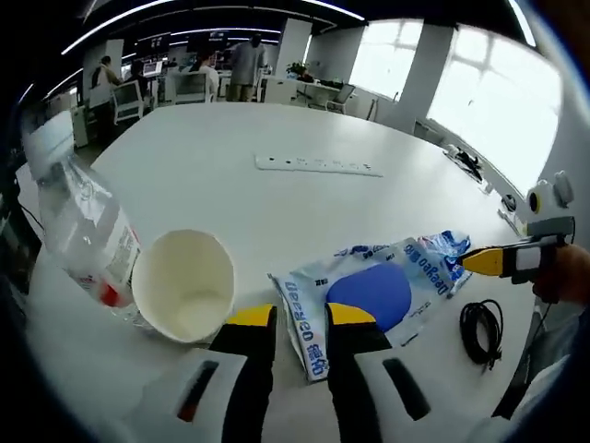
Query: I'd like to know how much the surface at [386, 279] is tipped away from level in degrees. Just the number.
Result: 1
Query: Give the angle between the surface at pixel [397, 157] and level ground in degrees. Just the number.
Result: 0
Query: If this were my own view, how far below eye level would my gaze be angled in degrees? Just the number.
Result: 44
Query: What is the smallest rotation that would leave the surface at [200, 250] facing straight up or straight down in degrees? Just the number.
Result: 77
